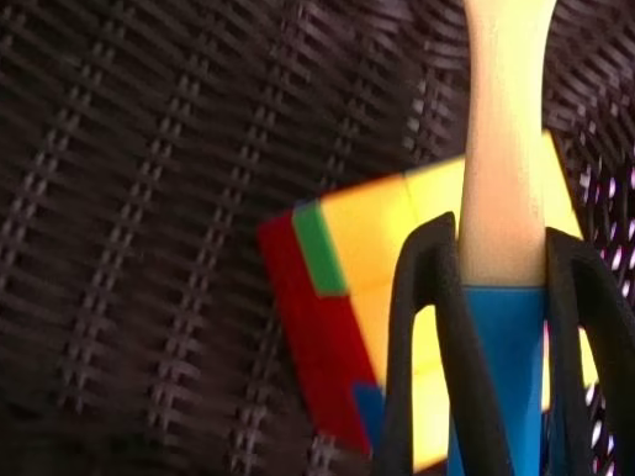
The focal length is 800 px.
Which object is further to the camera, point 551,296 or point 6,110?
point 6,110

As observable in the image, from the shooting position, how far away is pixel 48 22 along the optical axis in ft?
0.658

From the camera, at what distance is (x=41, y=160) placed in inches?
7.77

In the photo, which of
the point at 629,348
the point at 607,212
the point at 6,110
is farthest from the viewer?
the point at 607,212

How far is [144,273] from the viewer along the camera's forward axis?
0.662 ft

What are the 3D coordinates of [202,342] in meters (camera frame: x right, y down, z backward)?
(-0.028, 0.026, -0.204)

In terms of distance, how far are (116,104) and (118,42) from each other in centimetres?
1.5

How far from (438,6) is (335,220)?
89mm

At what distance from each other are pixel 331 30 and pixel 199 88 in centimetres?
4.0

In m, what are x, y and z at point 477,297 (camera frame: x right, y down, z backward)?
(0.024, 0.009, -0.117)

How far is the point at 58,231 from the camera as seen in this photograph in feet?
0.645

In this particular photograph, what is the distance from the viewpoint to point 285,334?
20.5 centimetres

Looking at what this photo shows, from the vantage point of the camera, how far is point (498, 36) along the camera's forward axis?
0.116 metres

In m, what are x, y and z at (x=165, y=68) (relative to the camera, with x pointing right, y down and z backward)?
(-0.037, -0.042, -0.209)

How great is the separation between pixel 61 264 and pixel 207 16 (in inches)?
2.85

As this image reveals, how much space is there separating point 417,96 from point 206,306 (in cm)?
8.4

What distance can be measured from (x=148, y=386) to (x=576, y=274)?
121 mm

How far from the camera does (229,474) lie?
0.663ft

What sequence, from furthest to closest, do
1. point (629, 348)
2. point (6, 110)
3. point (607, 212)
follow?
point (607, 212) > point (6, 110) > point (629, 348)

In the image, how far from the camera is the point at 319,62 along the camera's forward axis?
8.67 inches

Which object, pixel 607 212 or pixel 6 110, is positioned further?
pixel 607 212

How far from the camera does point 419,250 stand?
119 mm
